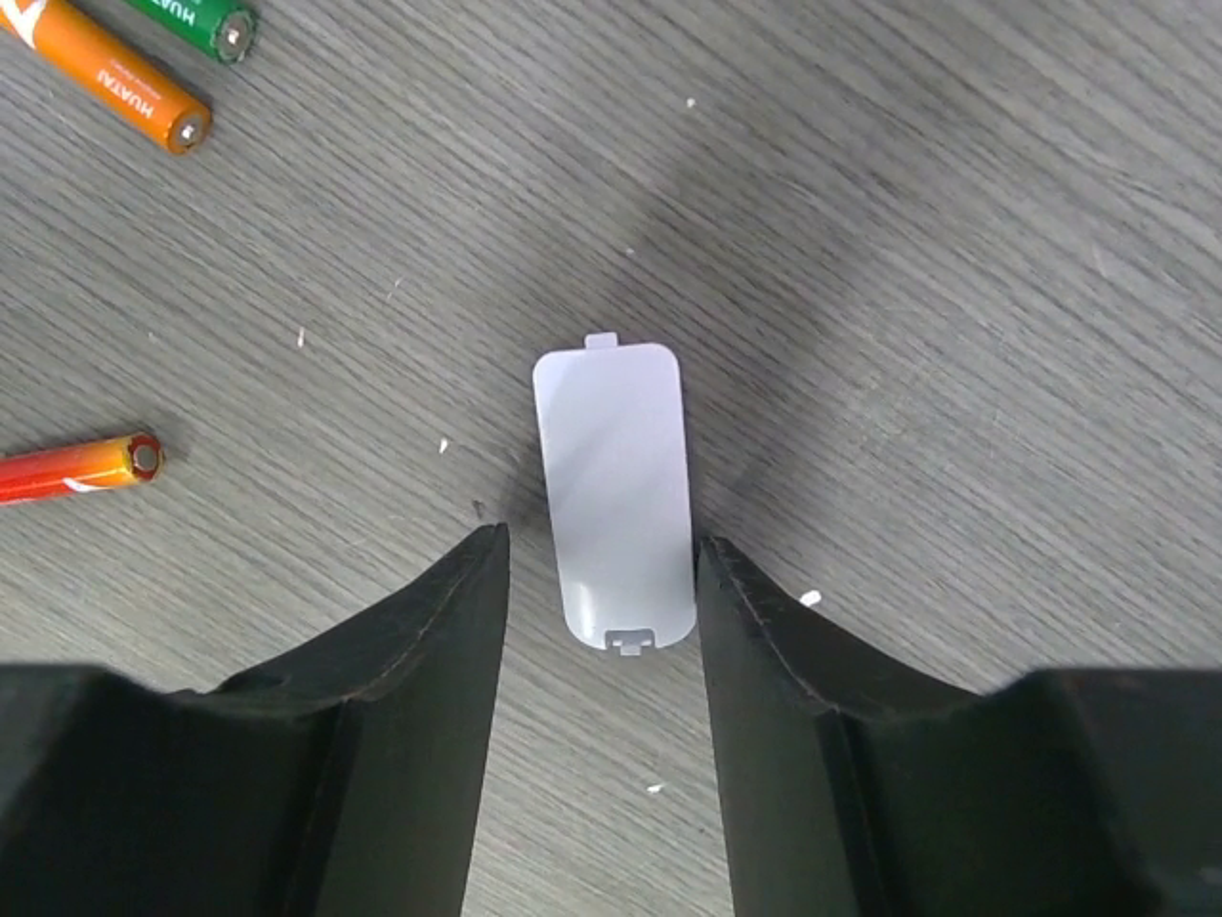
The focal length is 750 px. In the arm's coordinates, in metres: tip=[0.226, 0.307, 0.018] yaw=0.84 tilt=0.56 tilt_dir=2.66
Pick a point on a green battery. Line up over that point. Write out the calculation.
Green battery: at (218, 27)
Where the gripper would land: (599, 548)
Gap right in the picture ≈ -0.060 m
Gap up in the picture ≈ 0.091 m
Picture right, in the arm's axes = (cos(yaw), sin(yaw)) = (cos(0.84), sin(0.84)) = (0.667, 0.745)
Picture up, in the arm's axes = (-sin(yaw), cos(yaw)) = (-0.745, 0.667)
Move = gap right × picture right + gap up × picture up = -0.060 × (0.667, 0.745) + 0.091 × (-0.745, 0.667) = (-0.108, 0.016) m
Goal = tip + move = (0.226, 0.307) + (-0.108, 0.016) = (0.118, 0.323) m
Length of the move = √((-0.108)² + 0.016²) = 0.109 m
Lined up already (within 0.02 m)? 0.109 ≥ 0.02, so no
